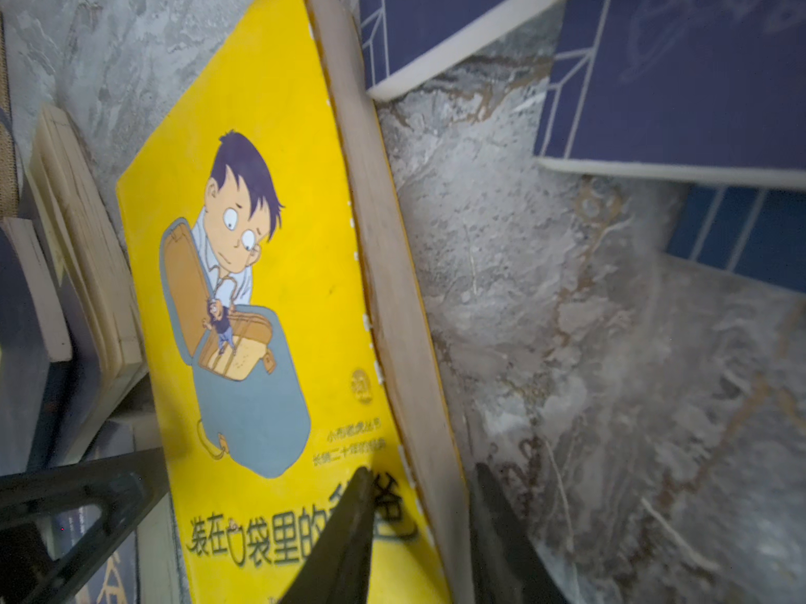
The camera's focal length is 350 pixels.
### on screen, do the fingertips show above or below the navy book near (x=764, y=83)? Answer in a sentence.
The fingertips appear below the navy book near (x=764, y=83) in the image.

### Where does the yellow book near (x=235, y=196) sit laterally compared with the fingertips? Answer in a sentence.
That's 6.6 centimeters left.

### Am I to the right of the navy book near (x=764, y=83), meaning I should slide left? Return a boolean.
false

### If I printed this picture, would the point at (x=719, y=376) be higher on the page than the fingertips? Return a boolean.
True.

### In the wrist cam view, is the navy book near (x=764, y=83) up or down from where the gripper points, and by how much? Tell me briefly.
Roughly 9.0 centimeters up.

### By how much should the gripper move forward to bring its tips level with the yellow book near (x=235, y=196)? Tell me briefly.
Something like 5.7 centimeters.

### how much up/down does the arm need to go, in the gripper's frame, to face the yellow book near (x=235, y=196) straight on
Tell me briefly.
About 6.0 centimeters up.

